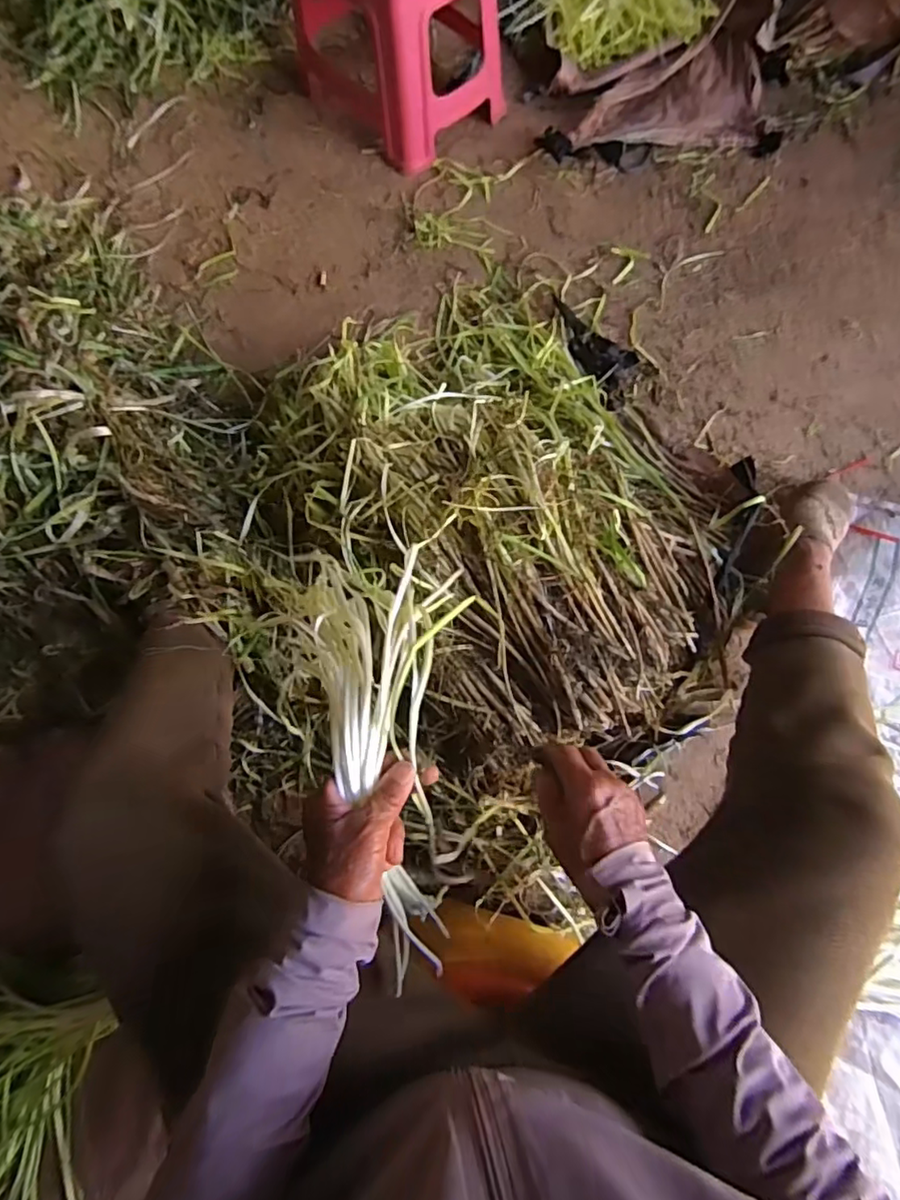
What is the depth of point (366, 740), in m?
0.402
